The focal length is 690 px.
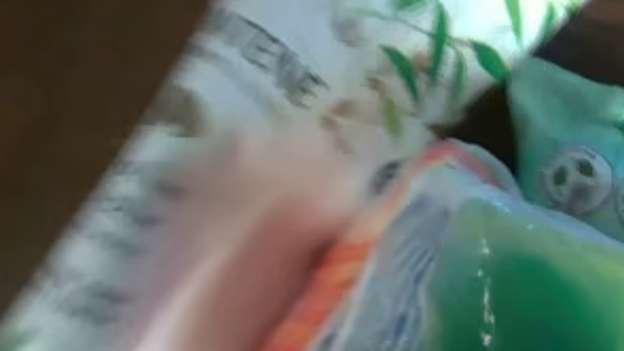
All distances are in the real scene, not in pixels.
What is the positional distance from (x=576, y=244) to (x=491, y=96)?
6.3 centimetres

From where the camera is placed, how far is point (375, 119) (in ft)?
0.44

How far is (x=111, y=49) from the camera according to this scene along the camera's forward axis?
0.17 m

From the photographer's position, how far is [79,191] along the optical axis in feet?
0.56

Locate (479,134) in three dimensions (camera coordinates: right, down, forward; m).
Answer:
(0.037, -0.009, 0.151)

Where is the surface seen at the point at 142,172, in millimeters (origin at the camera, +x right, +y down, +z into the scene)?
(-30, 0, 130)

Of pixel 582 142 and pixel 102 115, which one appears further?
pixel 102 115

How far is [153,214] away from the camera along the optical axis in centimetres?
12.9

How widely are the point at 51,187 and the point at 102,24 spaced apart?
4.0cm

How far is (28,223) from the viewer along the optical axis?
17.1 cm

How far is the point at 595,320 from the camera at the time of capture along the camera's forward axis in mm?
85

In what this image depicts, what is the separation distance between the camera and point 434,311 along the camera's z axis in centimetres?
8.9

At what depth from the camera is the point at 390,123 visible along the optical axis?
134 mm

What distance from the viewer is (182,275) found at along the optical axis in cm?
13.0

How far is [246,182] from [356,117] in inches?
0.95

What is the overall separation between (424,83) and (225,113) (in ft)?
0.12

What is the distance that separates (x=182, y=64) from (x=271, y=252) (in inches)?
2.27

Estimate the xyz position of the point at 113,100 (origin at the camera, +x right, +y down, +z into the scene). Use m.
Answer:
(-0.046, -0.017, 0.171)

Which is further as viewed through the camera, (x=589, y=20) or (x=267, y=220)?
(x=589, y=20)

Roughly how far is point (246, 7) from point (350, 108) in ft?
0.09

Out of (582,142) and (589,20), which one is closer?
(582,142)
